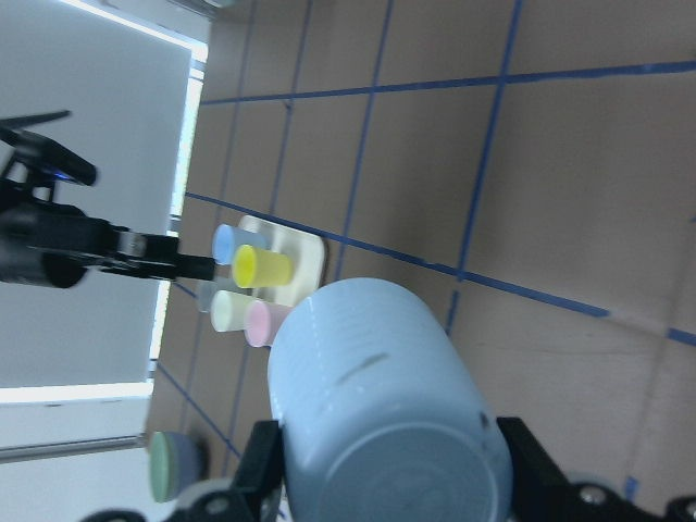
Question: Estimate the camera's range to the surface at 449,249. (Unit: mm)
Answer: About 650 millimetres

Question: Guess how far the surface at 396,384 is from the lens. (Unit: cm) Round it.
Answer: About 13 centimetres

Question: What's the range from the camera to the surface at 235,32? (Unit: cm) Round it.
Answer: About 122 centimetres

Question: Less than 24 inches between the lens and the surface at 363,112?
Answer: No

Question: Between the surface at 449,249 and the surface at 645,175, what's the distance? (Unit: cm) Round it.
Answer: About 24 centimetres

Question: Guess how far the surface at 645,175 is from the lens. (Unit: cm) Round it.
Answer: About 48 centimetres

